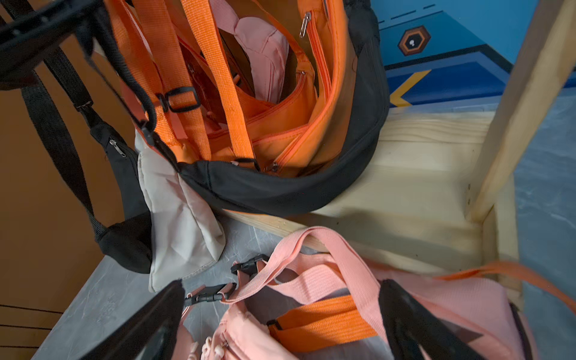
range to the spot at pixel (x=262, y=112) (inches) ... 12.4
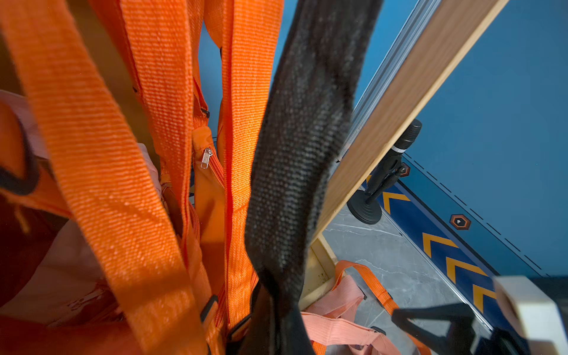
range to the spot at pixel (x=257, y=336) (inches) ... 2.4
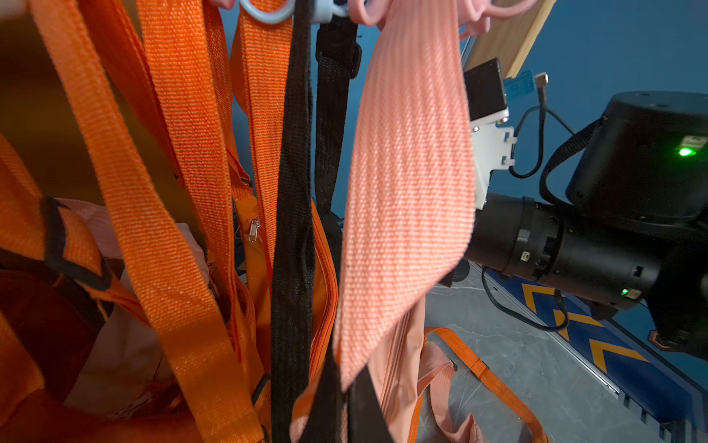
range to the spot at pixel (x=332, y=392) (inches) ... 2.7
